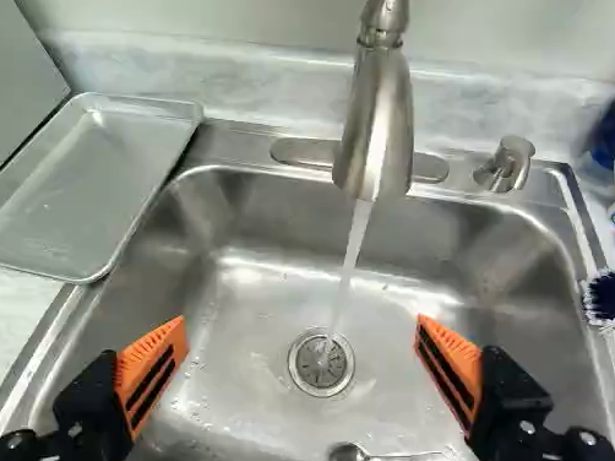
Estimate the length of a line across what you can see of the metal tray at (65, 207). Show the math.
Real size: about 32.0 cm
Edge pixels: (13, 267), (161, 101)
Size in pixels = sqrt((161 - 13)^2 + (267 - 101)^2) = 222 px
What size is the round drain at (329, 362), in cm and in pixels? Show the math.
Real size: about 11.1 cm
Edge pixels: (288, 362), (353, 362)
Size in pixels = 353 - 288 = 65 px
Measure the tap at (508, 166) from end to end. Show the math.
Real size: about 5.2 cm
Edge pixels: (494, 155), (526, 180)
Size in pixels = sqrt((526 - 494)^2 + (180 - 155)^2) = 41 px
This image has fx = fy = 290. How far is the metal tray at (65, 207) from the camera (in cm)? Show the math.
Depth = focal length * real size / size in pixels = 290 * 32.0 / 222 = 41.8 cm
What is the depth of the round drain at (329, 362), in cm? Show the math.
Depth = focal length * real size / size in pixels = 290 * 11.1 / 65 = 49.5 cm
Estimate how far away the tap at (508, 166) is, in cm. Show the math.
Depth = focal length * real size / size in pixels = 290 * 5.2 / 41 = 36.8 cm
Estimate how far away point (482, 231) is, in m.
0.418
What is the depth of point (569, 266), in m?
0.345
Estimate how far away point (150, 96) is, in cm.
49.2
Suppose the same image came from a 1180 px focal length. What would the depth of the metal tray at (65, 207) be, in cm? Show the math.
Depth = focal length * real size / size in pixels = 1180 * 32.0 / 222 = 170.1 cm
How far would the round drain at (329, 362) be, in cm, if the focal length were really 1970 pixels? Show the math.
Depth = focal length * real size / size in pixels = 1970 * 11.1 / 65 = 336.4 cm
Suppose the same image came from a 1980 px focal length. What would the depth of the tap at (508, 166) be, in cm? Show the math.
Depth = focal length * real size / size in pixels = 1980 * 5.2 / 41 = 251.1 cm
